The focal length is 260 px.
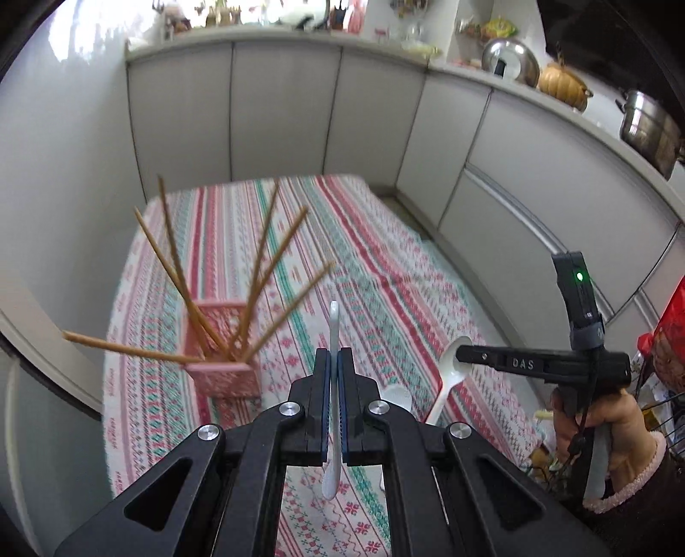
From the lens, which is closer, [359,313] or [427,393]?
[427,393]

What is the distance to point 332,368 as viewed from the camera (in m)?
0.12

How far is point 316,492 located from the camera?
226 mm

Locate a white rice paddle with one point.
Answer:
(334, 326)

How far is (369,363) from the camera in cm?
34.9

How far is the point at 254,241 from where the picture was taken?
485 millimetres

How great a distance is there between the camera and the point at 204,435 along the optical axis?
6.2 centimetres

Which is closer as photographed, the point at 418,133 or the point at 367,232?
the point at 367,232

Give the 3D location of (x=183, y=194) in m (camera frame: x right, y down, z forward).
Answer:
(-0.388, -0.242, 0.563)

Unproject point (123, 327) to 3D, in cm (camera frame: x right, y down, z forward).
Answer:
(-32.3, 5.8, 30.4)

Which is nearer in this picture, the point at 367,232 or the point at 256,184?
the point at 367,232

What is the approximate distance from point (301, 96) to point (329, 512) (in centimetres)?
116.1

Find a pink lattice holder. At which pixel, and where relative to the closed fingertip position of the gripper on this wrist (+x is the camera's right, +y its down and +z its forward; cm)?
(223,370), offset (-10.0, 3.8, 8.2)

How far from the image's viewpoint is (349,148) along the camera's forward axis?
1.06m

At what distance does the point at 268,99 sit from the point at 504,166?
87.5 cm

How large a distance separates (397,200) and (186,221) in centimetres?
113.0

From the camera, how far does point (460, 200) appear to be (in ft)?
2.96

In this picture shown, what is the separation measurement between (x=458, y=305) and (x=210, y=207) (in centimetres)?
56.7

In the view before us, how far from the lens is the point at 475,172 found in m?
0.79
